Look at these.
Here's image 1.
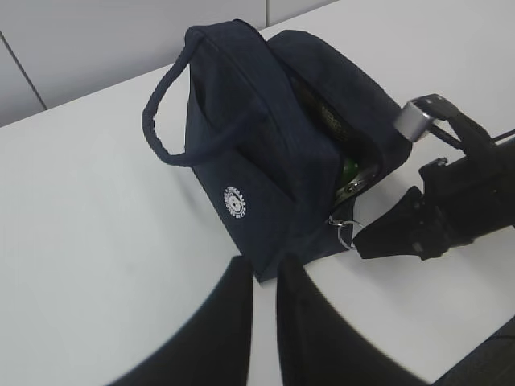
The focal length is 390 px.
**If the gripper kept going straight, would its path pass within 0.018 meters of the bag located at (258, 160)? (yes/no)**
No.

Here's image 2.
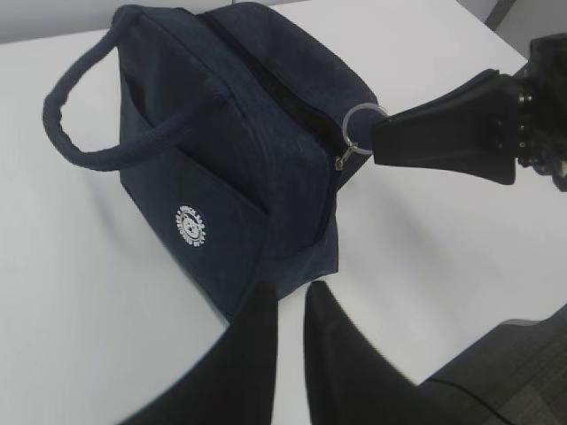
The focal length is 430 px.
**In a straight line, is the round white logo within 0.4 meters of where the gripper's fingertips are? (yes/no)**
Yes.

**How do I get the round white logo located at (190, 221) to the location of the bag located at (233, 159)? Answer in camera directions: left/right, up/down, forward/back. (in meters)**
Right: 0.041 meters, up: 0.043 meters, back: 0.060 meters.

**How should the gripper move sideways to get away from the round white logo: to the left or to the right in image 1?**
Right.

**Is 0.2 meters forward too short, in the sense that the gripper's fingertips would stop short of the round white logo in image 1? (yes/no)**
Yes.

